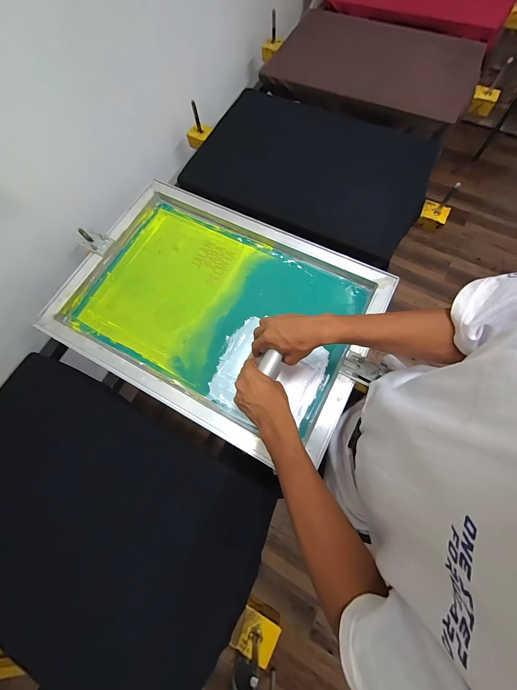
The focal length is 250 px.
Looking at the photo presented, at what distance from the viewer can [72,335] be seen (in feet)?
1.783

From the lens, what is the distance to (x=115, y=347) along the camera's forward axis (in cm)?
56.0

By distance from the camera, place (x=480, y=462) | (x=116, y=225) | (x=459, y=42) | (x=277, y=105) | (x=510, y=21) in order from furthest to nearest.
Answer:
(x=510, y=21)
(x=459, y=42)
(x=277, y=105)
(x=116, y=225)
(x=480, y=462)

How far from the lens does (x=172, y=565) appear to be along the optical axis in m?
0.411

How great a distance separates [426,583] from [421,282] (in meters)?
1.676

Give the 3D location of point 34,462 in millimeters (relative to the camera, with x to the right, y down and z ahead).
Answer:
(-440, 231, 500)

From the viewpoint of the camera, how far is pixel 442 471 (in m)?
0.197

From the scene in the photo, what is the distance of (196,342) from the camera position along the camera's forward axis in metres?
0.559

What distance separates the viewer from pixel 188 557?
0.432 meters

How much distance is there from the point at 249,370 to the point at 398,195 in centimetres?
80.8

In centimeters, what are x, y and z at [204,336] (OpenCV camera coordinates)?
(-12.0, -1.8, 56.2)

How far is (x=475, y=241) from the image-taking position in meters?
1.587

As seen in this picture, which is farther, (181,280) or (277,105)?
(277,105)

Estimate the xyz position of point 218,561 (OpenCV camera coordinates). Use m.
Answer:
(-0.071, 0.385, 0.451)

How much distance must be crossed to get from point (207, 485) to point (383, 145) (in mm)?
1037

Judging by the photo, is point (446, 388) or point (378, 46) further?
point (378, 46)

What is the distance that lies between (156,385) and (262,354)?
0.222 meters

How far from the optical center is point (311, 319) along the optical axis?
0.393 metres

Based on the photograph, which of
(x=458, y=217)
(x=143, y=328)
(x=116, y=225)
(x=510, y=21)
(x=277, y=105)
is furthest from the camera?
(x=458, y=217)

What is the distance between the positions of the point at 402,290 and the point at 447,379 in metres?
1.465

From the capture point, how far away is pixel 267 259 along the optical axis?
1.996ft

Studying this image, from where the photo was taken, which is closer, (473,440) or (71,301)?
(473,440)

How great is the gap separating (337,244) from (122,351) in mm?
559
